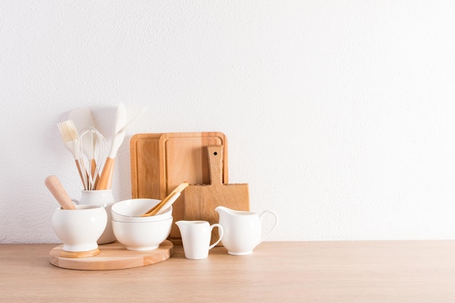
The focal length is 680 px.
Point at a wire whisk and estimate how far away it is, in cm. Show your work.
Position in the image: (90, 155)
Edge pixels: (90, 190), (91, 127)
Size in the image = sqrt((91 - 90)^2 + (190 - 127)^2) = 63 px
True size ≈ 15.5 cm
Distance from the camera = focal length * true size / size in the image = 680 * 15.5 / 63 = 167.3 cm
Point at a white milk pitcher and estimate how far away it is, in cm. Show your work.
Position in the image: (243, 229)
Edge pixels: (224, 229), (274, 229)
Size in the image = 274 - 224 = 50 px
True size ≈ 11.6 cm
Distance from the camera = focal length * true size / size in the image = 680 * 11.6 / 50 = 157.8 cm
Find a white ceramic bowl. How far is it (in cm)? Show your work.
Position in the image: (142, 233)
Edge pixels: (114, 234), (170, 232)
Size in the image = sqrt((170 - 114)^2 + (234 - 232)^2) = 56 px
True size ≈ 12.6 cm
Distance from the camera = focal length * true size / size in the image = 680 * 12.6 / 56 = 153.0 cm
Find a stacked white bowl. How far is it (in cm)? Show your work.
Position in the image: (139, 224)
Edge pixels: (112, 216), (169, 232)
Size in the image = sqrt((169 - 112)^2 + (232 - 216)^2) = 59 px
True size ≈ 13.5 cm
Distance from the camera = focal length * true size / size in the image = 680 * 13.5 / 59 = 155.6 cm
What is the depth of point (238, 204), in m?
1.661
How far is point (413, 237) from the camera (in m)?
1.729
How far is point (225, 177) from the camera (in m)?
1.687
